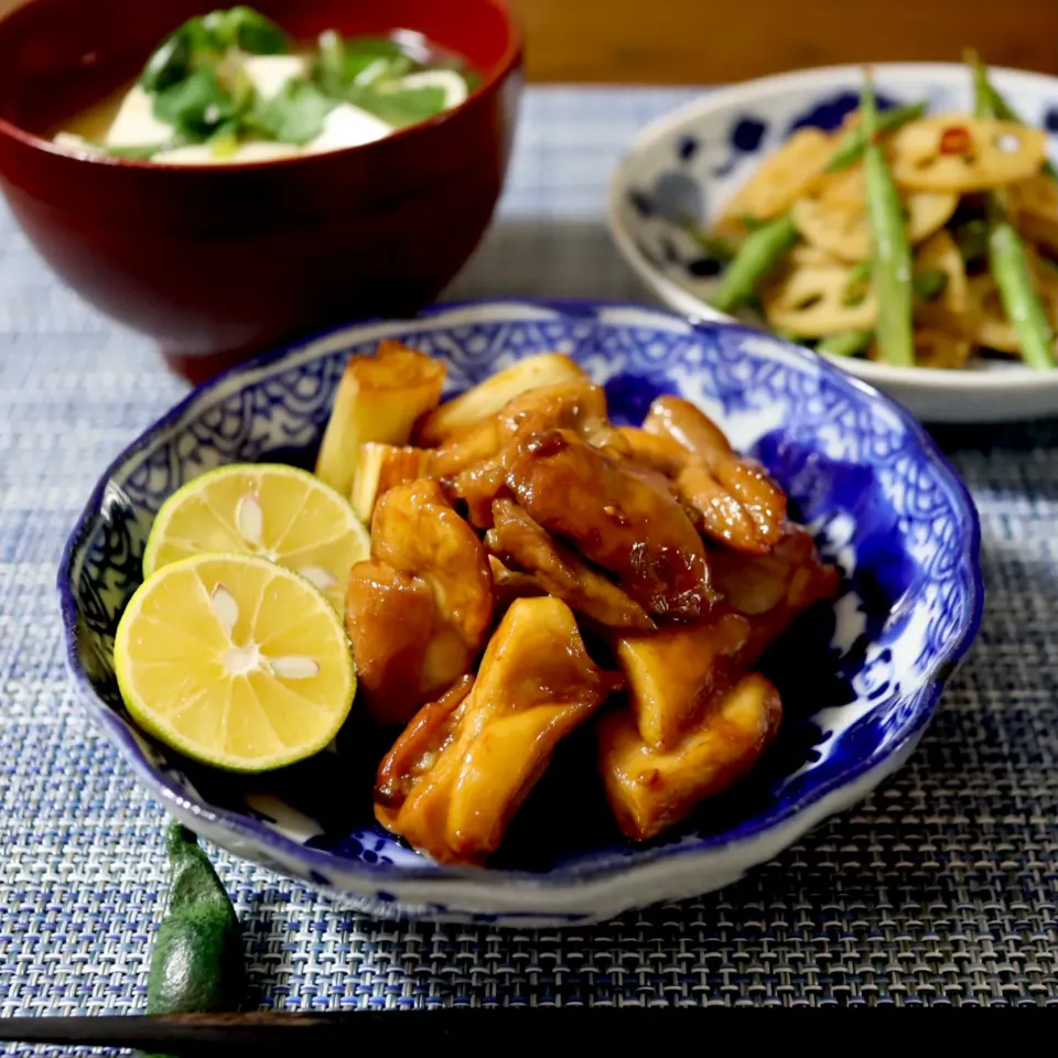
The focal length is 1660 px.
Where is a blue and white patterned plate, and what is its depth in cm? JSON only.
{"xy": [568, 823], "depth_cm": 30.0}
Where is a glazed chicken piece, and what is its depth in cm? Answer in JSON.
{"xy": [492, 735], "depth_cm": 28.8}
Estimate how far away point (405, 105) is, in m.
0.387
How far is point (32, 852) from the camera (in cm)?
30.9
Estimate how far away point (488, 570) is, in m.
0.305
